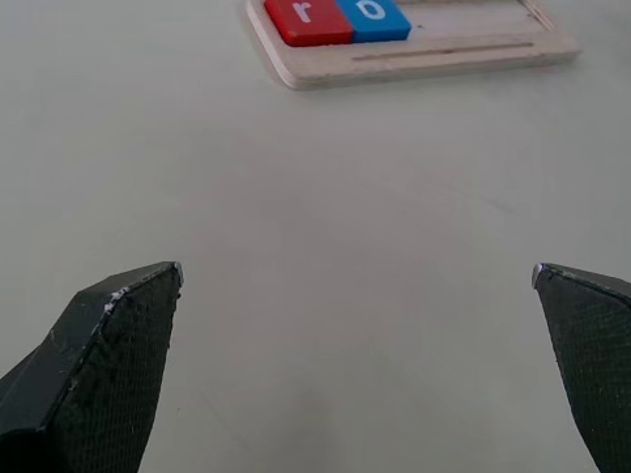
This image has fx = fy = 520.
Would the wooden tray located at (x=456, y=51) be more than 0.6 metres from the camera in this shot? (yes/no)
no
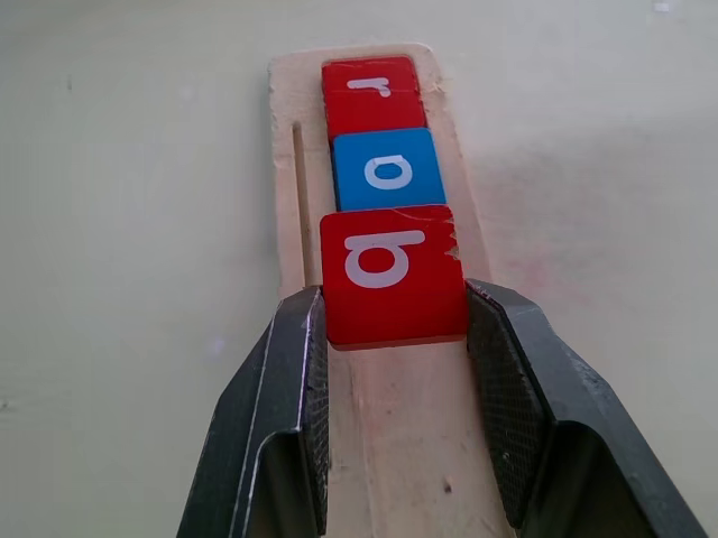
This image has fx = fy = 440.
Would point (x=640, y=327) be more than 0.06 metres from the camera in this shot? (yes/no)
yes
